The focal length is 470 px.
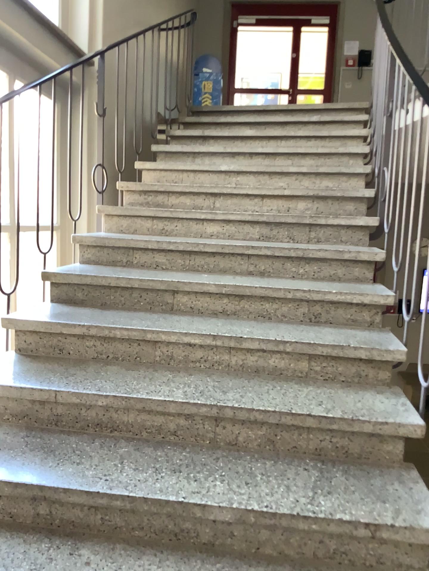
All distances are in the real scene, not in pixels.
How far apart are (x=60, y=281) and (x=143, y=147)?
1931 mm

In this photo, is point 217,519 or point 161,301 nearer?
point 217,519

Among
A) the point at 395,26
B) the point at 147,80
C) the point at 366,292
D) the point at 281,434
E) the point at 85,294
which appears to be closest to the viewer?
the point at 281,434

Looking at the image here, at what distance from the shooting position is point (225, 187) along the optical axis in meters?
3.11

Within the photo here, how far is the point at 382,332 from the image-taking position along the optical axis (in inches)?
76.5

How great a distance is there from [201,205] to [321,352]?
1.43 meters

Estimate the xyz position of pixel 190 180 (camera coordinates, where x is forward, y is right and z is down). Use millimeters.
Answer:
(3230, -162, -674)

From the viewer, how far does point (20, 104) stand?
8.52 ft

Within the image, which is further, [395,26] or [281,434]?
[395,26]

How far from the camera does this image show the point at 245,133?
383 cm

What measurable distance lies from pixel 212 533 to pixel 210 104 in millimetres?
4143

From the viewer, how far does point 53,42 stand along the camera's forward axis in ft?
8.95

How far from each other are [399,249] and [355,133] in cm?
175

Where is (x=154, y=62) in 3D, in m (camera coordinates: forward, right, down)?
(3.67, -0.46, -1.68)

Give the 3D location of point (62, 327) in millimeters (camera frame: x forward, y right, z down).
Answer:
(1970, -629, 203)

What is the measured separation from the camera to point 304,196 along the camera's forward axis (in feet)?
9.44

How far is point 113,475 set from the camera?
4.57 feet

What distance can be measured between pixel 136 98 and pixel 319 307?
2.26 m

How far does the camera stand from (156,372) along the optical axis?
1829mm

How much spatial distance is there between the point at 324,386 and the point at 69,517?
0.98m

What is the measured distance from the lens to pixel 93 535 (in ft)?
4.48

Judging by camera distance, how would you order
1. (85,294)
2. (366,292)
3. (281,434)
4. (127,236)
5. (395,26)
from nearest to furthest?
(281,434)
(366,292)
(85,294)
(127,236)
(395,26)

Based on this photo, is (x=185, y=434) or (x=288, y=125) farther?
(x=288, y=125)
